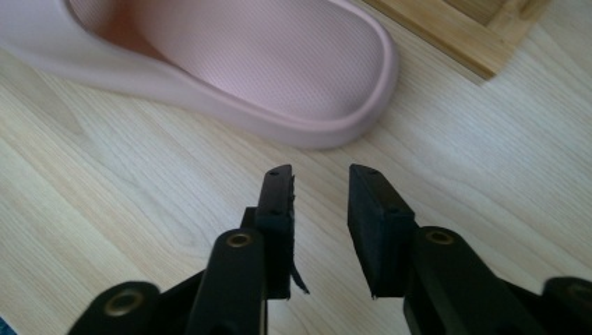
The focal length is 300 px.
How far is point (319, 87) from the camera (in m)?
0.156
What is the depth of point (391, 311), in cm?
17.3
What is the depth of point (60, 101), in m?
0.205
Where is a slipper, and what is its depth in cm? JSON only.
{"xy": [279, 66], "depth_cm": 15.9}
